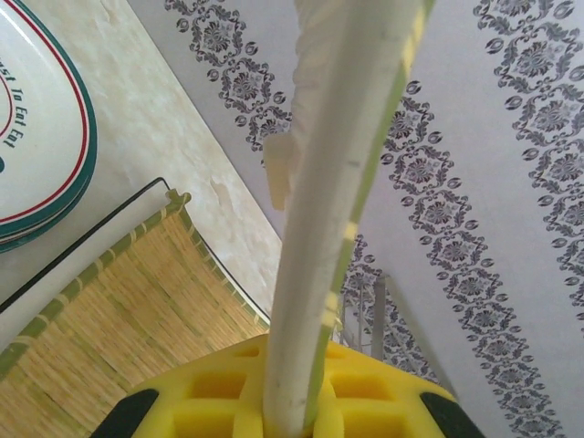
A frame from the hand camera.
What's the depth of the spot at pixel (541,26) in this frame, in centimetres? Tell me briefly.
Depth: 32.2 cm.

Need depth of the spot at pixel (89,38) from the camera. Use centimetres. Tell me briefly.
It's 32.7 cm away.

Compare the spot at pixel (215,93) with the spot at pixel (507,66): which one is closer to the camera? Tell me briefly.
The spot at pixel (507,66), by the look of it.

